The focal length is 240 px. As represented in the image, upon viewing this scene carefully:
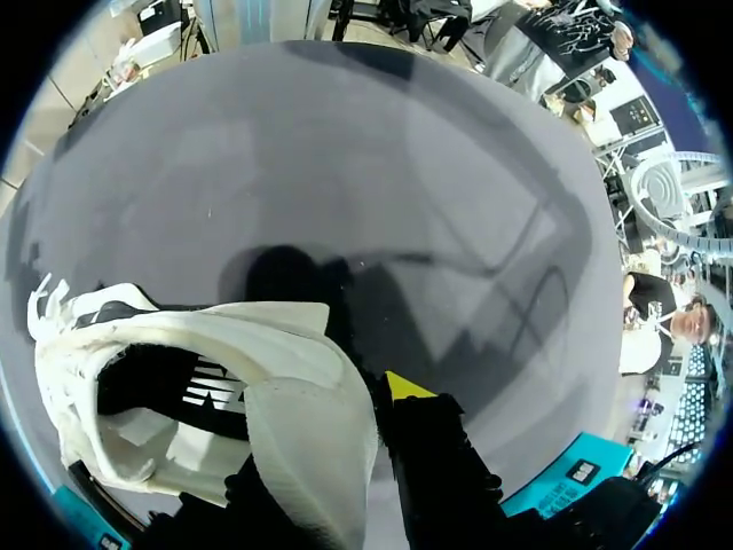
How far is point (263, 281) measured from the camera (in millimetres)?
153

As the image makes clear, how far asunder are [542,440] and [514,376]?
0.162m

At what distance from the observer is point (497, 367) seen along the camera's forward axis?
19.6 centimetres

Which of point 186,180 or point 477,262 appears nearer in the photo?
point 186,180

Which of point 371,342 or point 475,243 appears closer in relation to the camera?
point 371,342

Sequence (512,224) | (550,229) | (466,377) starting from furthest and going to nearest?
(550,229)
(512,224)
(466,377)

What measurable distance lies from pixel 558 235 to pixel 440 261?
0.204m

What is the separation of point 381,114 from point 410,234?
12.0 cm

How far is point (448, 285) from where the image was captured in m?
0.187

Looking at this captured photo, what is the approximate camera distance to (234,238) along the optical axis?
0.149m

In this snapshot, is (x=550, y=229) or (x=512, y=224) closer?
(x=512, y=224)

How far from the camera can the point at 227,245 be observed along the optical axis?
0.148m

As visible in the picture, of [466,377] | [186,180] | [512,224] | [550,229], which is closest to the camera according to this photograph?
[186,180]

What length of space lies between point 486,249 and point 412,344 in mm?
109

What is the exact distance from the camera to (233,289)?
14.7 centimetres

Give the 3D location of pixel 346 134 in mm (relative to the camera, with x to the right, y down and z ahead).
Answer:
(-15, -121, 175)

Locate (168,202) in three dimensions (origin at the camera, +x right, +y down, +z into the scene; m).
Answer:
(-0.153, -0.061, 0.136)

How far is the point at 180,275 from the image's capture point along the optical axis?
13.7cm

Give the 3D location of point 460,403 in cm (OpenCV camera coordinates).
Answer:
(8.5, 11.0, 18.3)

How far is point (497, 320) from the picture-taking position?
7.80 inches

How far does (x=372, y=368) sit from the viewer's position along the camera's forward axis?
0.548 ft

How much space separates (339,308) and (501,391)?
181 mm

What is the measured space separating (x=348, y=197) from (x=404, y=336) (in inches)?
4.35
